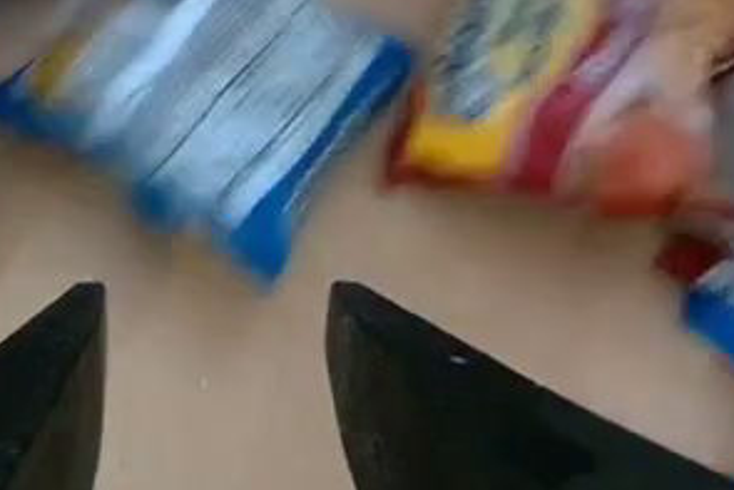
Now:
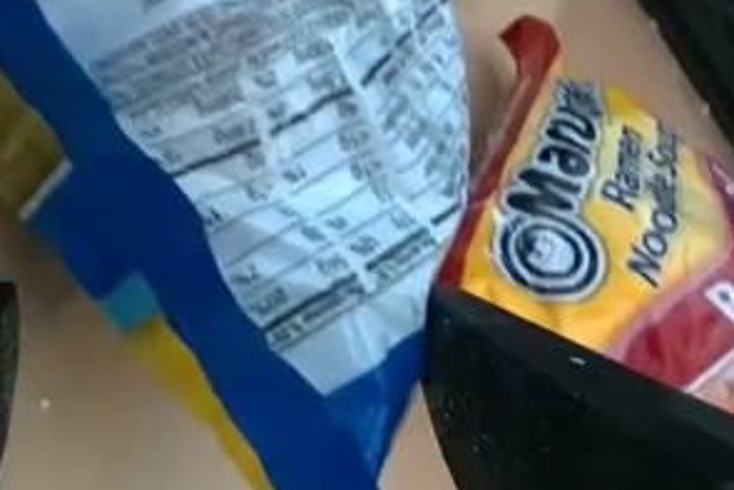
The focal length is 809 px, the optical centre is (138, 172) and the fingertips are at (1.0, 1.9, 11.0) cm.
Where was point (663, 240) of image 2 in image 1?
[539, 53]
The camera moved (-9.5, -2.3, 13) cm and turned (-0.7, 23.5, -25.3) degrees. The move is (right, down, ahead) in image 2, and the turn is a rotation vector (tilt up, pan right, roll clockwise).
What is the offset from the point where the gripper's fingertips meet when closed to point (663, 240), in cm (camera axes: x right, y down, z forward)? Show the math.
In image 1: (539, 53)
Lens distortion: small
Without the rotation = (539, 53) rotated by (0.7, -23.5, 25.3) degrees = (200, 152)
Parallax in x = 200 - 663 = -463 px
Pixels from centre = 200 - 138 = 62 px
Depth = (focal length × move right - pixels from centre × move ahead) / parallax = (809 × (-9.5) - 62 × 13) / (-463) = (-7685.5 - 806) / (-463) = -8491.5 / (-463) = 18.3 cm
Right of the camera ≈ 12.0 cm
Down from the camera ≈ 1.6 cm
Offset = (right, down, depth) - fingertips = (12.0, 1.6, 18.3) - (1.0, 1.9, 11.0) = (11.0, -0.3, 7.3) cm
If I closed now, would that point be between the fingertips? no
